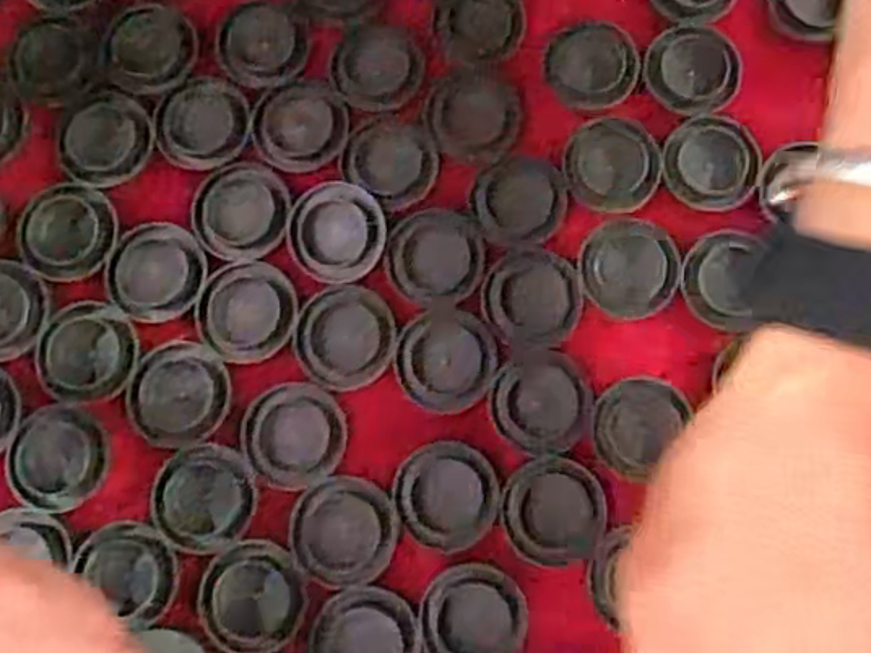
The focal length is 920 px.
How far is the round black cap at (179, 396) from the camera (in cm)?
29.8
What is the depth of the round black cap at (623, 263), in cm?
30.5
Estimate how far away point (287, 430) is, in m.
0.292
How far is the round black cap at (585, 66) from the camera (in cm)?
32.4
